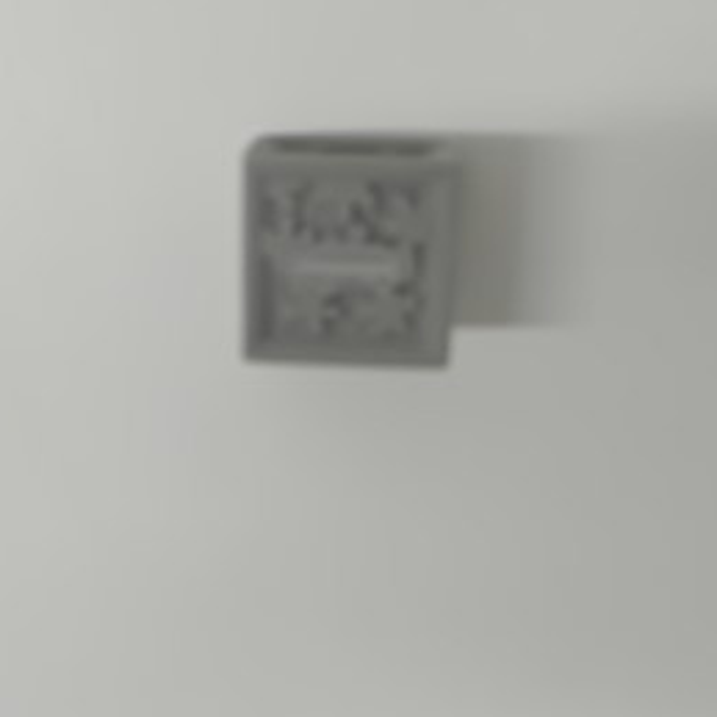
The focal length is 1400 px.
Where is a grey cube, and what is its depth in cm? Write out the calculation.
Location: (350, 217)
Endpoints: (247, 250), (452, 250)
Apparent size = 452 - 247 = 205 px
Physical size: about 5.2 cm
Distance = focal length * physical size / apparent size = 1400 * 5.2 / 205 = 35.5 cm
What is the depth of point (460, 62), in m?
0.393
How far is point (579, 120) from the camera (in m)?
0.397
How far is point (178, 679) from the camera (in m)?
0.447
